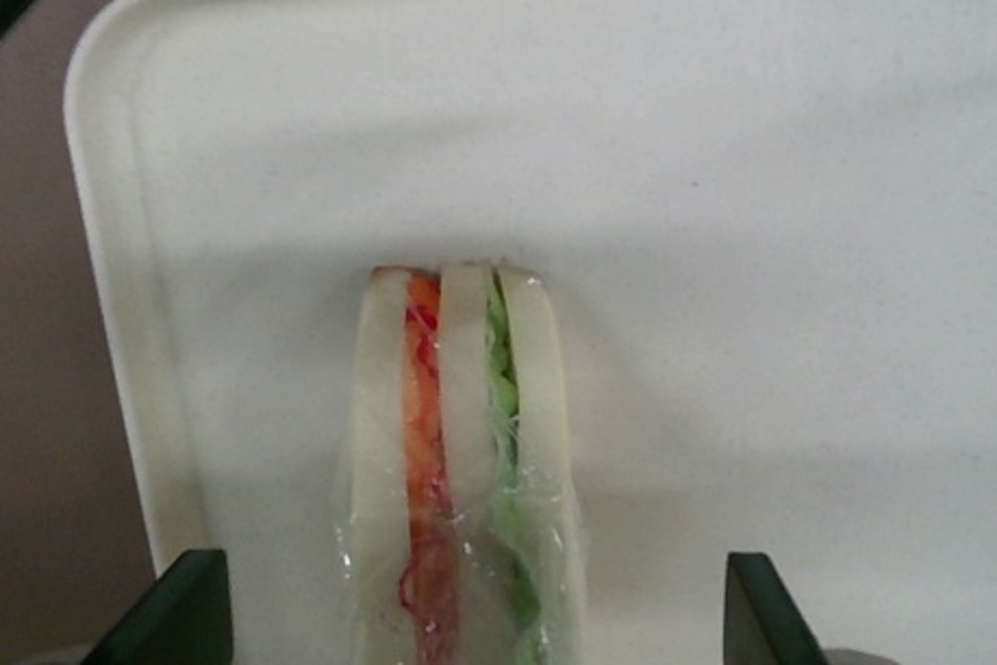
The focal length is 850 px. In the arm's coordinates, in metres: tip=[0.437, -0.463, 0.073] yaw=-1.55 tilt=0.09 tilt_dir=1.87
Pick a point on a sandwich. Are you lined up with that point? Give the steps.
Sandwich: pixel (465, 522)
Where the gripper would land: (496, 522)
Offset right in the picture ≈ -0.007 m
Offset up in the picture ≈ 0.000 m
Picture right, in the arm's axes = (cos(yaw), sin(yaw)) = (cos(-1.55), sin(-1.55)) = (0.021, -1.000)
Picture up, in the arm's axes = (-sin(yaw), cos(yaw)) = (1.000, 0.021)
Move = offset right × picture right + offset up × picture up = -0.007 × (0.021, -1.000) + 0.000 × (1.000, 0.021) = (0.000, 0.007) m
Target = tip + move = (0.437, -0.463) + (0.000, 0.007) = (0.437, -0.456) m
Length of the move = √(0.000² + 0.007²) = 0.007 m
Lined up (within 0.02 m)? 0.007 < 0.02, so yes
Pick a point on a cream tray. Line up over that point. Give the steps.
Cream tray: pixel (889, 196)
Where the gripper would land: (496, 522)
Offset right in the picture ≈ 0.093 m
Offset up in the picture ≈ 0.065 m
Picture right, in the arm's axes = (cos(yaw), sin(yaw)) = (cos(-1.55), sin(-1.55)) = (0.021, -1.000)
Picture up, in the arm's axes = (-sin(yaw), cos(yaw)) = (1.000, 0.021)
Move = offset right × picture right + offset up × picture up = 0.093 × (0.021, -1.000) + 0.065 × (1.000, 0.021) = (0.067, -0.092) m
Target = tip + move = (0.437, -0.463) + (0.067, -0.092) = (0.504, -0.555) m
Length of the move = √(0.067² + (-0.092)²) = 0.114 m
Already lined up (within 0.02 m)? 0.114 ≥ 0.02, so no
